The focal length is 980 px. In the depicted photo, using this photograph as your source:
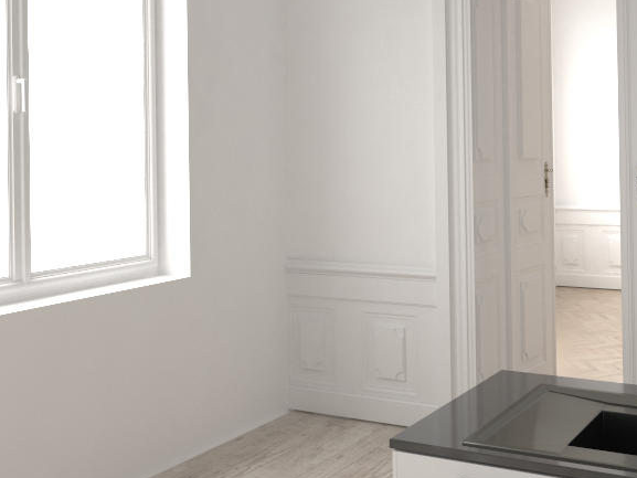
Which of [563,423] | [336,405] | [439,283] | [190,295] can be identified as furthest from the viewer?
[336,405]

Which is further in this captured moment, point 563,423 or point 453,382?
point 453,382

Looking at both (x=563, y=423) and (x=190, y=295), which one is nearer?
(x=563, y=423)

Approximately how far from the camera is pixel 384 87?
496 centimetres

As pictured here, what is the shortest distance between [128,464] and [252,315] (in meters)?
1.09

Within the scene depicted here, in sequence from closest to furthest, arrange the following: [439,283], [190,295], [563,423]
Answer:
[563,423] < [190,295] < [439,283]

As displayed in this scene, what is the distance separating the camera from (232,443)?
480 cm

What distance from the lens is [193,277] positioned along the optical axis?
458 centimetres

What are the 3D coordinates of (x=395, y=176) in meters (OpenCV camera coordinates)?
(0.39, -0.32, 4.98)

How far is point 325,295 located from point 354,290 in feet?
0.59

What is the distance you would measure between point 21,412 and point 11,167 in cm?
94

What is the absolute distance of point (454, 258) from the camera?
4849 mm

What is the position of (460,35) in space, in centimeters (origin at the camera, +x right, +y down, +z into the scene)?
(70, -99, 473)

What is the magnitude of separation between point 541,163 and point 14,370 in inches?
130

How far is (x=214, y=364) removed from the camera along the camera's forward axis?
476cm

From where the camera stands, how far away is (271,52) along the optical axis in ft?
16.7

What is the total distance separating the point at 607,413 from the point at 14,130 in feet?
8.50

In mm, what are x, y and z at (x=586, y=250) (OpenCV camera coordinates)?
(2618, 95, 9772)

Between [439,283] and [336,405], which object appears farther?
[336,405]

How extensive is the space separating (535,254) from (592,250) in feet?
14.3

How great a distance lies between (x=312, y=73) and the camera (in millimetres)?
5159

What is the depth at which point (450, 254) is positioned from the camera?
4.85 metres

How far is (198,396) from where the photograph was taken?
4.65 m
